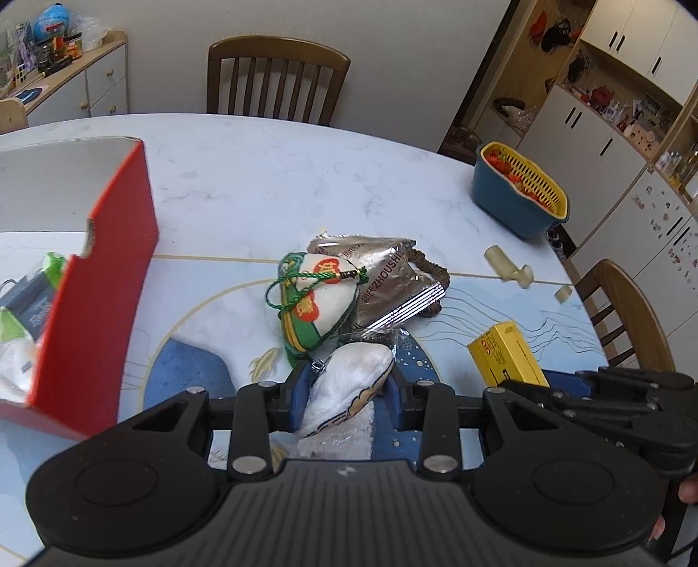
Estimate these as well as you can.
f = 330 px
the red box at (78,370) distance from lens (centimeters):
13.3
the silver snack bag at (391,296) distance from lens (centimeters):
25.7
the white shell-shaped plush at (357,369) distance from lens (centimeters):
12.7
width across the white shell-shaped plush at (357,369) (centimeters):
2.2
